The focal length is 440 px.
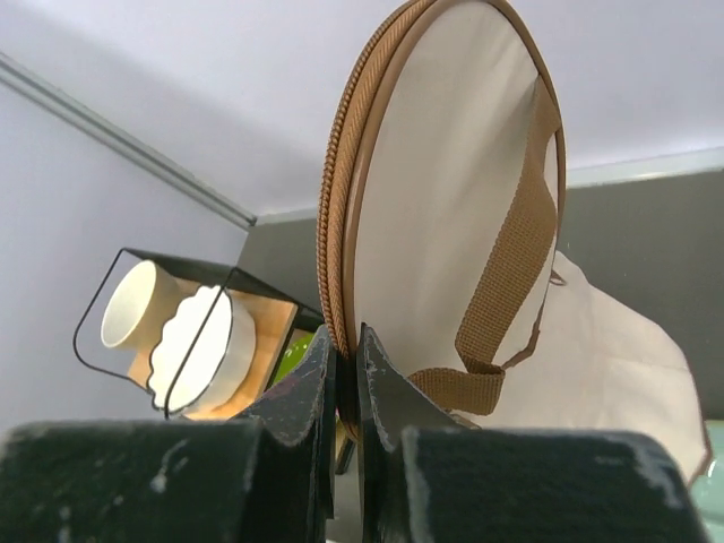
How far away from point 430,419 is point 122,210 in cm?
82.2

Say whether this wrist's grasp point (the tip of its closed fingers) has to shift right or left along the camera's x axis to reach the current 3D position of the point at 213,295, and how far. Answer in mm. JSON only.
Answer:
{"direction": "left", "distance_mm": 154}

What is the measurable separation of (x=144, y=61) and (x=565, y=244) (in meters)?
0.563

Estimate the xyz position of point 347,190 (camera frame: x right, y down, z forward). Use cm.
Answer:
(-0.4, -2.3, 12.1)

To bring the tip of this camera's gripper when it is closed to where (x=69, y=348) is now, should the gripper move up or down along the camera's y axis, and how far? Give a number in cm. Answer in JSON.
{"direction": "down", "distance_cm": 9.8}

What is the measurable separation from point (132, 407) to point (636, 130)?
0.851 m

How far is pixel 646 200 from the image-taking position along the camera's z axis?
446 mm

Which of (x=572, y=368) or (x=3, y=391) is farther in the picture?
(x=3, y=391)

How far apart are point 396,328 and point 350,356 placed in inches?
1.84

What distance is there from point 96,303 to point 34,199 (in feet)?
0.606

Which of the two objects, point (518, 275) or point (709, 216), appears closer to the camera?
point (518, 275)

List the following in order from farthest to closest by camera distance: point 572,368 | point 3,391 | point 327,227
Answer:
point 3,391 > point 572,368 > point 327,227

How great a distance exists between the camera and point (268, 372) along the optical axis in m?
0.439

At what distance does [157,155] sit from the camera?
31.20 inches

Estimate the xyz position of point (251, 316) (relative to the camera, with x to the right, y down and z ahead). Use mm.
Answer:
(-120, 44, 481)

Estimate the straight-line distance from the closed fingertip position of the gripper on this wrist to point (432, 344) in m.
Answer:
0.041

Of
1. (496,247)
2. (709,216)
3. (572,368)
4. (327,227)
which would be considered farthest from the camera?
(709,216)

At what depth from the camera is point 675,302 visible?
392 millimetres

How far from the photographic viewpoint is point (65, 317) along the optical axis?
70.1 cm

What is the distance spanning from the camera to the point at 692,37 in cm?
34.6

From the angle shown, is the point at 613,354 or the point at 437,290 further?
the point at 613,354

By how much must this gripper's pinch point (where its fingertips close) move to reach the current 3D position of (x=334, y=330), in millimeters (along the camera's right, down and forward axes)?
(-4, -5, -24)

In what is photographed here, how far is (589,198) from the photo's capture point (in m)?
0.486

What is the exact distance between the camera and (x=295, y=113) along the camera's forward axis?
22.96 inches

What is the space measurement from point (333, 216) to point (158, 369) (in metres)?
0.434

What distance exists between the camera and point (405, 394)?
0.090 metres

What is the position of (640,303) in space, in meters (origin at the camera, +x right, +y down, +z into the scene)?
(0.260, 0.027, 0.410)
